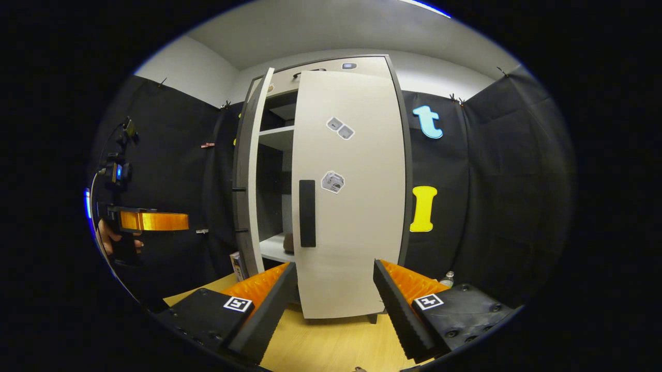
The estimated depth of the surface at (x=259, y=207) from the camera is 608 mm.
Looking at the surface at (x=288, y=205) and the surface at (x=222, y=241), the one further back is the surface at (x=222, y=241).
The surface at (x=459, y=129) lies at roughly 804 mm from the camera.
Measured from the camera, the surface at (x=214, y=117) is 1034 mm away.
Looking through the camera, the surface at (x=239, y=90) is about 1141 mm away.
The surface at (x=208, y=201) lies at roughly 1038 mm from the camera.
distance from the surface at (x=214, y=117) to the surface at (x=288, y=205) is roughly 1174 mm
